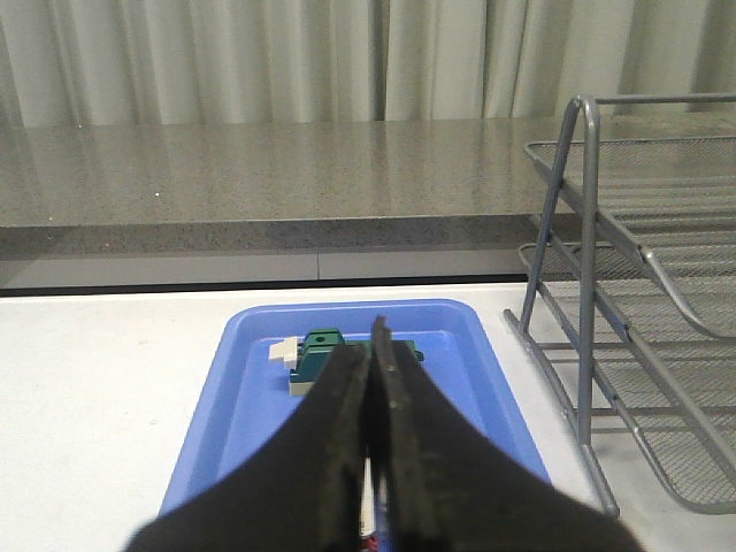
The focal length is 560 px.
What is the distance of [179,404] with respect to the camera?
1.708ft

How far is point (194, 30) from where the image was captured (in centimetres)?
121.9

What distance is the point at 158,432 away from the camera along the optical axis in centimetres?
48.7

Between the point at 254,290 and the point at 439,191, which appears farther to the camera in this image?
the point at 439,191

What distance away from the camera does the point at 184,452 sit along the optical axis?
16.65 inches

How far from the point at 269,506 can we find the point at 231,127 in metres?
1.250

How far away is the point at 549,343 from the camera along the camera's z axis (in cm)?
57.7

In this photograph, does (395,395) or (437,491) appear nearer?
(437,491)

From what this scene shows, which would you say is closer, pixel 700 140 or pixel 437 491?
pixel 437 491

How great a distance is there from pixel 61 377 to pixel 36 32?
916 mm

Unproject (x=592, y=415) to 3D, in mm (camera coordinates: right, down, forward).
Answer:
(185, 136, 469)

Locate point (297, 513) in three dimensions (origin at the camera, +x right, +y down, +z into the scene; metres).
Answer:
(-0.008, 0.028, 0.061)

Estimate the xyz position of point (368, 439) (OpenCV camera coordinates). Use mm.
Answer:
(0, 35, 103)

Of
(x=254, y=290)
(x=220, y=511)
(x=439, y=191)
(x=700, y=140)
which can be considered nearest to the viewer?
(x=220, y=511)

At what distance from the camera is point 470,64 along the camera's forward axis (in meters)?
1.255

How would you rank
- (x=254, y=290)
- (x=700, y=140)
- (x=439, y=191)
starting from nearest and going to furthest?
(x=700, y=140)
(x=254, y=290)
(x=439, y=191)

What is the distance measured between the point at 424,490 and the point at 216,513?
23 mm

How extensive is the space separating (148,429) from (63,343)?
19.9 cm

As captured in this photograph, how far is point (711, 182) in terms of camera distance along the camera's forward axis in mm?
584

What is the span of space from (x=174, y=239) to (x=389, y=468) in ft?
2.177

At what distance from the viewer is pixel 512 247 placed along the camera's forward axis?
0.712m

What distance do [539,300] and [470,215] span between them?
13.0cm

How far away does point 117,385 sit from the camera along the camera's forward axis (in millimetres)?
550
